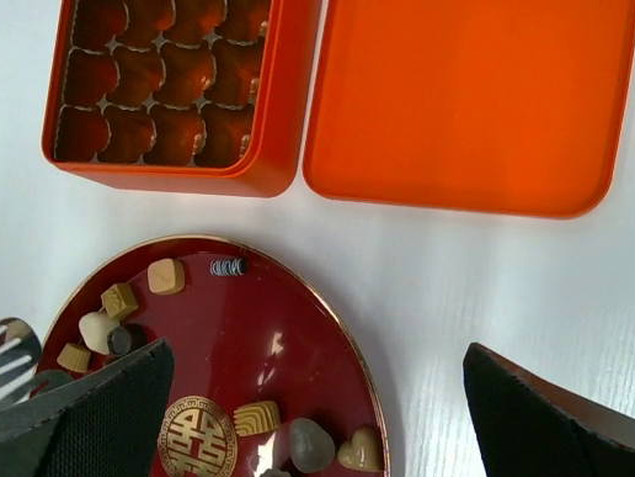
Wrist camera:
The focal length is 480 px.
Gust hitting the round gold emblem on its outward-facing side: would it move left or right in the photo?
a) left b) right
b) right
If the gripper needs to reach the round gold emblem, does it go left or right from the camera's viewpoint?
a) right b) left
b) left
